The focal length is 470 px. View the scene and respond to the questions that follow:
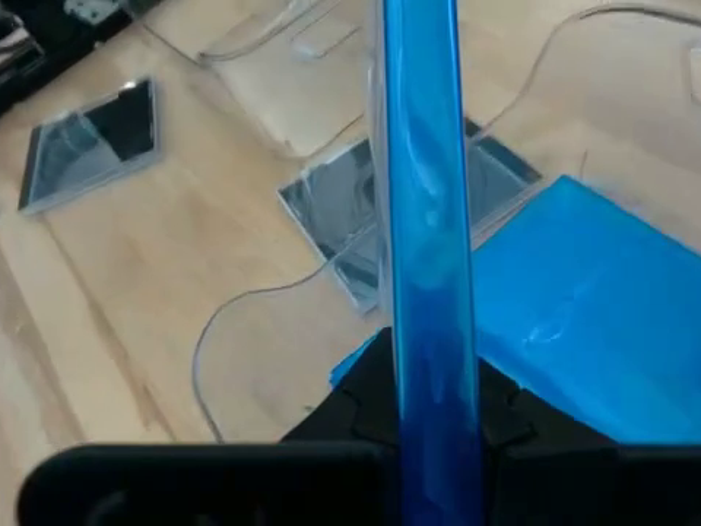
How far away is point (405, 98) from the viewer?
68 mm

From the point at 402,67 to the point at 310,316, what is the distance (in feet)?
0.80

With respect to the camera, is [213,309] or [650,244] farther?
[213,309]

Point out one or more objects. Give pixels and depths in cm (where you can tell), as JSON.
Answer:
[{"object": "stacked blue cases", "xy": [614, 336]}, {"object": "blue case", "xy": [424, 190], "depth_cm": 6.5}]

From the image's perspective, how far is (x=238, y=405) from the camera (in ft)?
0.93

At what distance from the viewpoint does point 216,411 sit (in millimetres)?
287

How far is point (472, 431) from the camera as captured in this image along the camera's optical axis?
6.0cm

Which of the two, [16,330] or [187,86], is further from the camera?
[187,86]

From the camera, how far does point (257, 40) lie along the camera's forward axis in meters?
0.51

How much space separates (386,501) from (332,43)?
487 mm

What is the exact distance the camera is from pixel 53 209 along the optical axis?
1.474 ft

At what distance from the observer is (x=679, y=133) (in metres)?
0.29

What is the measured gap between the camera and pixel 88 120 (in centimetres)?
51.5

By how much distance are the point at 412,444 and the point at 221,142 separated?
0.41 metres

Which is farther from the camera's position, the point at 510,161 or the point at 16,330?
the point at 16,330

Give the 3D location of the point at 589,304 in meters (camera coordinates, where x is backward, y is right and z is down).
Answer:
(-0.209, 0.108, 0.019)

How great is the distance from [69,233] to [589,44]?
461 mm

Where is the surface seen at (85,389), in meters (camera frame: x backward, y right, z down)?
(-0.326, -0.181, 0.086)
